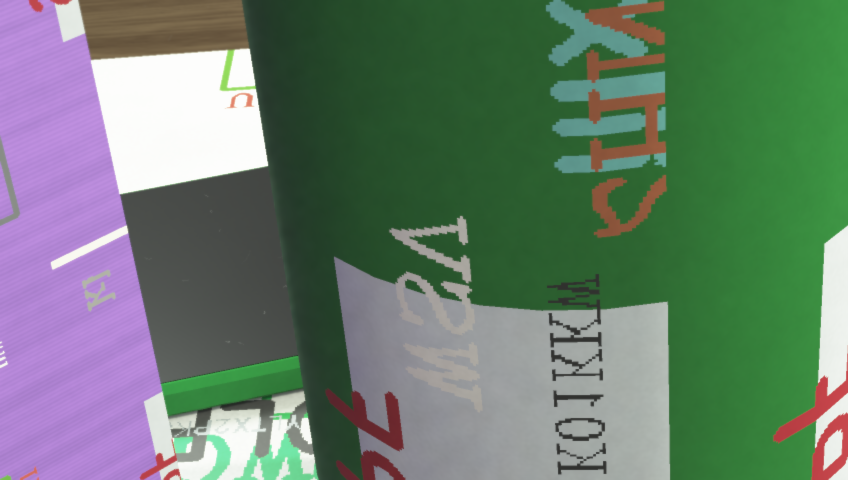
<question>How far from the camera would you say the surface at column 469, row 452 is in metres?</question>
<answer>About 0.237m</answer>
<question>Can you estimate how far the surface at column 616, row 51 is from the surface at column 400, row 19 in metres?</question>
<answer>About 0.025m</answer>
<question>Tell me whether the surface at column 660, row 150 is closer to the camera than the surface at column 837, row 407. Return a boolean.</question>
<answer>True</answer>
